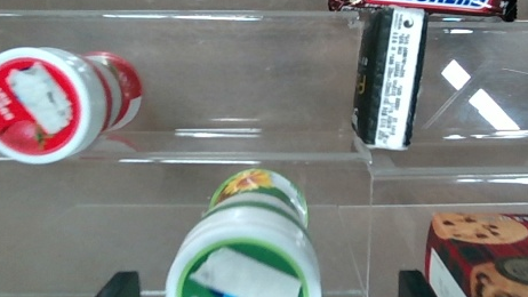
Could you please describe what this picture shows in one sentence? Several packaged items, including two white containers with red and green labelling, a dark packet with a barcode and a box picturing cookies, sit on clear plastic shelving, with two dark gripper tips at the bottom edge.
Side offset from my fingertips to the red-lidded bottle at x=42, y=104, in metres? 0.108 metres left
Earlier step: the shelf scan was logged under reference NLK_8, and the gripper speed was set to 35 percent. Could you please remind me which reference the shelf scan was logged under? The shelf scan was logged under reference NLK_8.
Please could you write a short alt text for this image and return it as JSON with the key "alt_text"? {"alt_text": "View from a gripper of packaged snacks and white containers on clear plastic shelves"}
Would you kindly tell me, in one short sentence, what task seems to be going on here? A gripper seems to be reaching towards packaged goods on a clear shelf, perhaps to pick one up.
